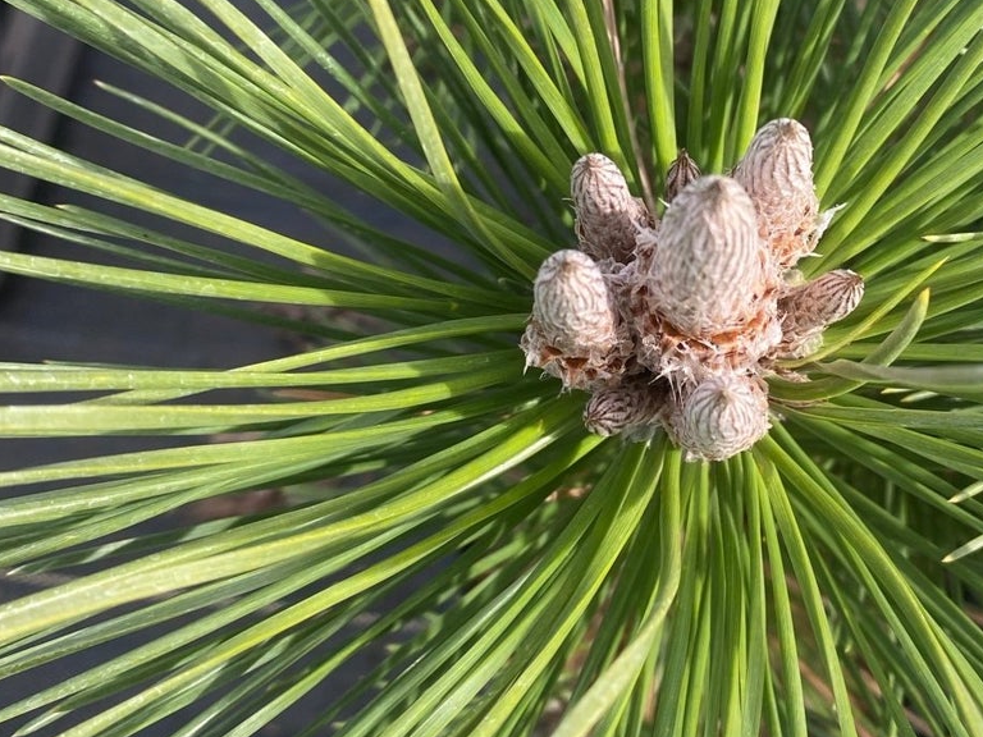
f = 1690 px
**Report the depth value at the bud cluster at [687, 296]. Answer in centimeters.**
~21.4cm

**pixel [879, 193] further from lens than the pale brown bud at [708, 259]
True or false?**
true

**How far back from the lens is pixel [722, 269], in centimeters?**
~20.8cm

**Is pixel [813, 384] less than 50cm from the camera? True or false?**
true

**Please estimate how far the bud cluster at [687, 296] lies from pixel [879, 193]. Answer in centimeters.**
~4.5cm

